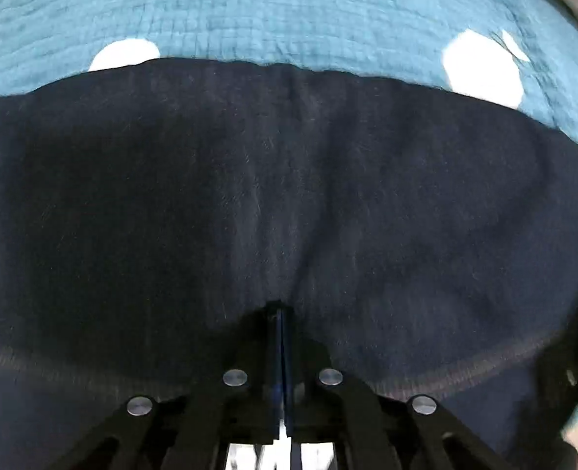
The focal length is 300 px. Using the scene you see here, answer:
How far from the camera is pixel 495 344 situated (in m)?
0.139

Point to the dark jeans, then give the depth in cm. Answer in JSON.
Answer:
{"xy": [257, 204], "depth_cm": 13.6}

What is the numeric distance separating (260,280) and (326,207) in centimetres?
4.3

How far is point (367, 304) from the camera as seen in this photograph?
130mm

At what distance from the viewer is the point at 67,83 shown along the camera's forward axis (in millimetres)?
133

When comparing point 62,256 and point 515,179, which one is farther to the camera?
point 515,179

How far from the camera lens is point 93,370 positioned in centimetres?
10.4

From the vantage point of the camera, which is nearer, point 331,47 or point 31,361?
point 31,361

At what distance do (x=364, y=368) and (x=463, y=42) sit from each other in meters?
0.266

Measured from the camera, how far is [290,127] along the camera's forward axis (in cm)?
13.4

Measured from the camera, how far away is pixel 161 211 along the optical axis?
12.9 cm

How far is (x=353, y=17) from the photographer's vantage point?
172 millimetres

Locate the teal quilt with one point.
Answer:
(266, 3)

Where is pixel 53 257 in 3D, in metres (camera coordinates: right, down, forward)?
(-0.111, 0.010, 0.109)

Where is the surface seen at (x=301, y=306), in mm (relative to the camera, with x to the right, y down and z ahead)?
(5, 30, 125)

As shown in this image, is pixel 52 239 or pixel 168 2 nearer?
pixel 52 239

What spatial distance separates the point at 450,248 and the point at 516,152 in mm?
104

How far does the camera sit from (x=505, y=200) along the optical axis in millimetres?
150

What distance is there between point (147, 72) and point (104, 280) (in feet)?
0.387
